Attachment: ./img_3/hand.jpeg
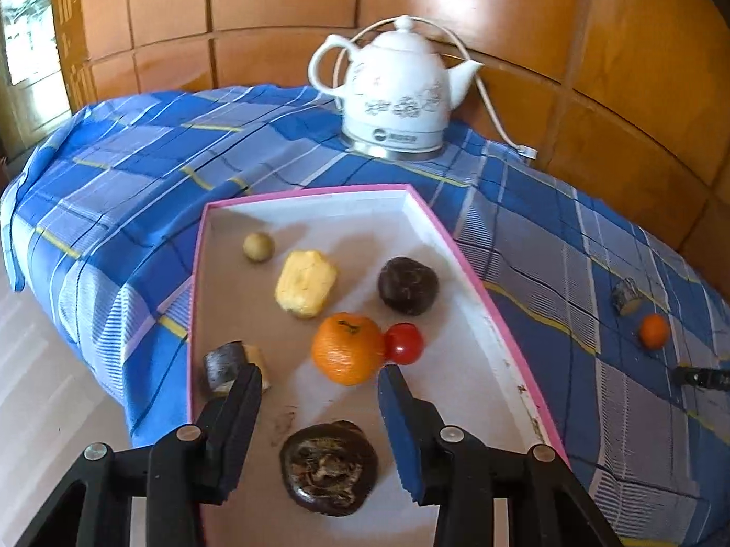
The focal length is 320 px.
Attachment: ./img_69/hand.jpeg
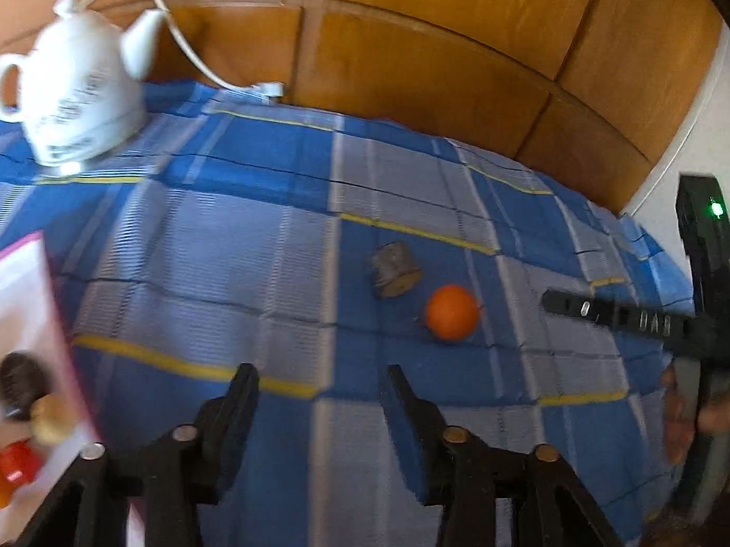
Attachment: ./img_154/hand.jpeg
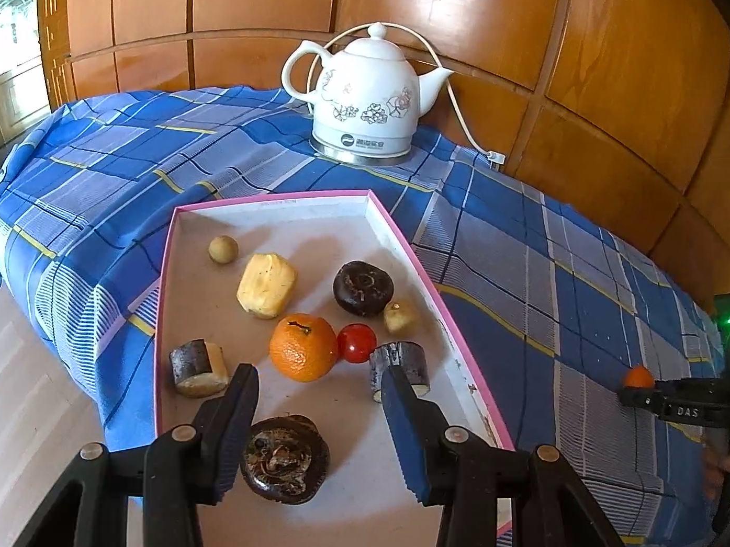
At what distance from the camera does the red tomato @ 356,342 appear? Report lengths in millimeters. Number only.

194

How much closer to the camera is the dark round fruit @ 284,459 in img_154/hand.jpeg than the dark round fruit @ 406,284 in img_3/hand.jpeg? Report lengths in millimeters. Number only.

64

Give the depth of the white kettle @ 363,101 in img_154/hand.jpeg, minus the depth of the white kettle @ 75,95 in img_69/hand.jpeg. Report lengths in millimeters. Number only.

147

